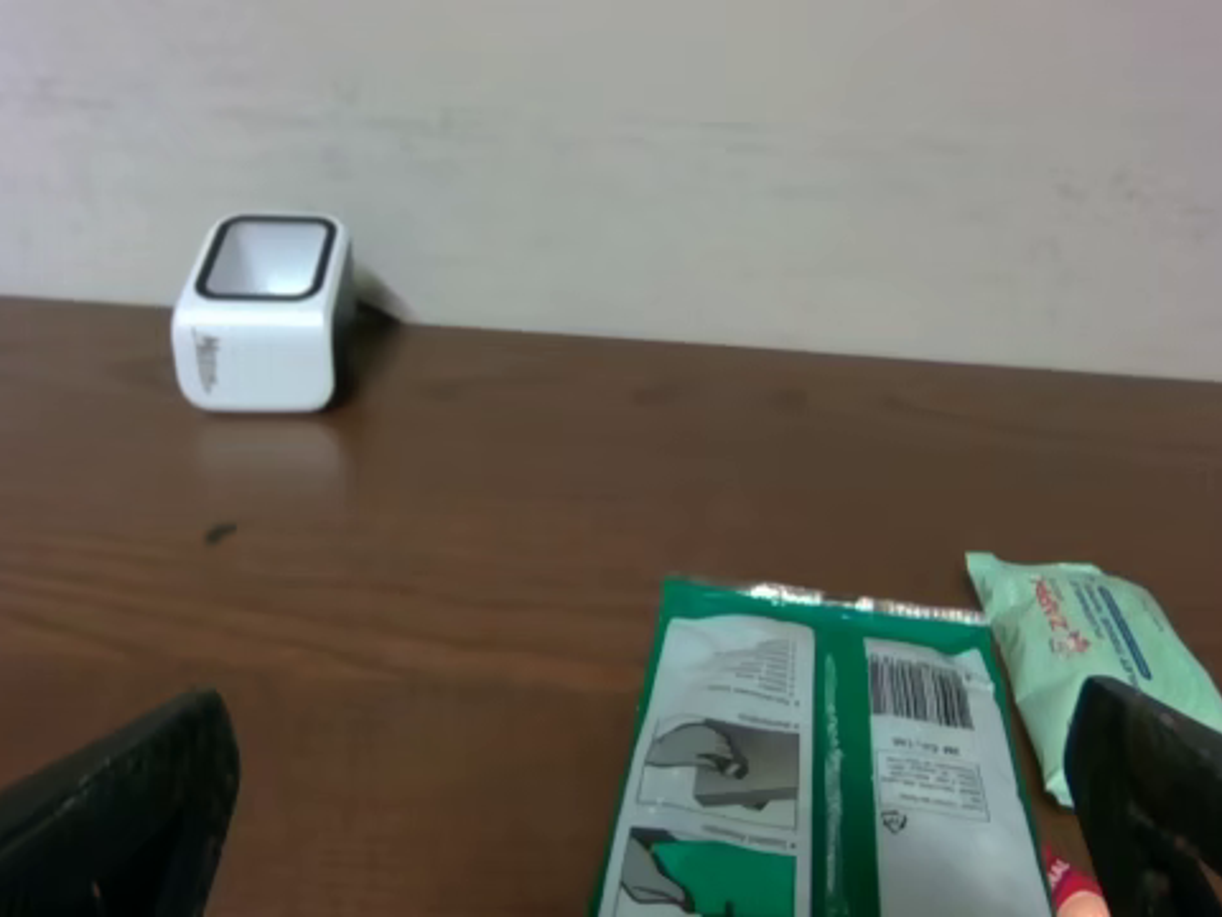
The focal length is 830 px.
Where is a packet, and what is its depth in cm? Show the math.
Pixel: (823, 788)
Endpoints: (632, 748), (1011, 748)
Span in pixels = 1011 - 632 = 379 px
Actual span ≈ 13.3 cm
Depth = focal length · actual span / span in pixels = 830 · 13.3 / 379 = 29.1 cm
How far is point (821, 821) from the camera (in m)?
0.26
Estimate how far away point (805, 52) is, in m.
0.52
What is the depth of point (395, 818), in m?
0.27
